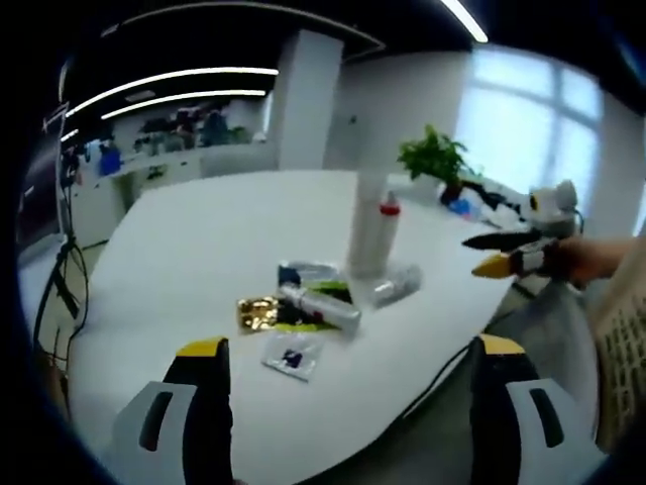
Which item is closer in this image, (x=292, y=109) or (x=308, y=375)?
(x=308, y=375)

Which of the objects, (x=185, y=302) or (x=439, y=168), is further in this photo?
(x=439, y=168)

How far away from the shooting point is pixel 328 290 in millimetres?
344

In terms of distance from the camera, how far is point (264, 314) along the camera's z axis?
28.3cm

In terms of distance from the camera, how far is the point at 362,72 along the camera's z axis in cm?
249.2

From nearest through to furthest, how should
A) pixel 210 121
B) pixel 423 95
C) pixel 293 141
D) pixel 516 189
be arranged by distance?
pixel 516 189 < pixel 423 95 < pixel 293 141 < pixel 210 121

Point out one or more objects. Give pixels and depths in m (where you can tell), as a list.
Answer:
- cable (444,366)
- red-collared pump bottle (390,228): 0.376 m
- potted plant (434,157): 0.915 m
- clear bottle (395,285)
- white table (182,253): 0.367 m
- gold sachet (257,311): 0.285 m

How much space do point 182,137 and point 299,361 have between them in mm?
4195

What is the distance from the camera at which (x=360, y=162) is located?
306.6cm

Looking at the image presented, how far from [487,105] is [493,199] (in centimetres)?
136.3

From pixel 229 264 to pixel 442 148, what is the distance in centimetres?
102.7

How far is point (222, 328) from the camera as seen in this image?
24.7 cm

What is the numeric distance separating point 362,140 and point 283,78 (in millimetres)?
1508

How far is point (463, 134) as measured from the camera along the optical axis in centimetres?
183.5

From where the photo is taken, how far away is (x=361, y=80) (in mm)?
2558

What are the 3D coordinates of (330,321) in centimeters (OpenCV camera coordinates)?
(-1.7, 9.8, 27.5)

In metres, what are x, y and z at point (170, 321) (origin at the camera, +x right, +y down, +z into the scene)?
(-0.257, 0.109, 0.226)

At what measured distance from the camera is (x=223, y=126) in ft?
10.319
